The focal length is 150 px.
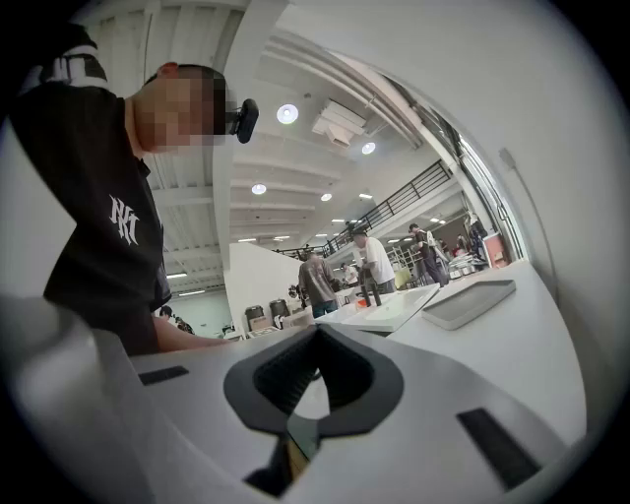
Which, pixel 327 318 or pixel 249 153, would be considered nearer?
pixel 327 318

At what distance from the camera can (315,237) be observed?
7.339 m

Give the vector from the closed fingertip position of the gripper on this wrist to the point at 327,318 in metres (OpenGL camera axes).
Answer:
(0.091, -0.519, -1.105)

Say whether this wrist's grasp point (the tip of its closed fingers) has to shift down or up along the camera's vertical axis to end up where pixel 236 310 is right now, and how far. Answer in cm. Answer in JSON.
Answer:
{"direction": "down", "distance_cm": 165.5}

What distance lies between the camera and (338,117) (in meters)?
3.393

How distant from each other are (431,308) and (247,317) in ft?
14.826

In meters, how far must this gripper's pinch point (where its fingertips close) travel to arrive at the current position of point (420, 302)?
0.906

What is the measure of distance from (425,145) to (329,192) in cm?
430.0

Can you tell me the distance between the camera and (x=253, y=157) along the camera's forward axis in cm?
386.3

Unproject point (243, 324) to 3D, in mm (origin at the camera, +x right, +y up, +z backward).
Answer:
(-2151, -2112, -3821)

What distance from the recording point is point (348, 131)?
3.957 m

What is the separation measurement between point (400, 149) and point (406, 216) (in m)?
2.622

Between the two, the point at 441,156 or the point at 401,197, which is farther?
the point at 401,197

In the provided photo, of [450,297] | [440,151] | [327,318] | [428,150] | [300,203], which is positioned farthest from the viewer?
[300,203]

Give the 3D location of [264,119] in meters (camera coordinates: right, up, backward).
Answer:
(-1.370, 3.411, -2.955)

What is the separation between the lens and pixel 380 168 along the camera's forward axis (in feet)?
17.133

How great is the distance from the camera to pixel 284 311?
456.6 cm

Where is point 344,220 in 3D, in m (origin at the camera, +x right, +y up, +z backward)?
(1.232, 1.484, -6.758)

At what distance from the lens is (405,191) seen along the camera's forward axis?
4.843 m

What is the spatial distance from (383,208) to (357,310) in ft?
17.779

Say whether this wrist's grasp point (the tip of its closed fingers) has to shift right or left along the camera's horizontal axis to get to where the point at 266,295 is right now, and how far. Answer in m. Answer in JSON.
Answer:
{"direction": "left", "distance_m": 1.625}

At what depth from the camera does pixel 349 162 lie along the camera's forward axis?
17.198 ft

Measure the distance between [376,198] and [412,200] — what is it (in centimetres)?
140.9

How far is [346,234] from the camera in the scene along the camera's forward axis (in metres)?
6.749

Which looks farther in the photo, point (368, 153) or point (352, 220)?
point (352, 220)

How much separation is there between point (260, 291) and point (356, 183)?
18.126 feet

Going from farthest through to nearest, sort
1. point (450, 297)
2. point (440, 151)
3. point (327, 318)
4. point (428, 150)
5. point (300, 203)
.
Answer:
point (300, 203)
point (428, 150)
point (440, 151)
point (327, 318)
point (450, 297)
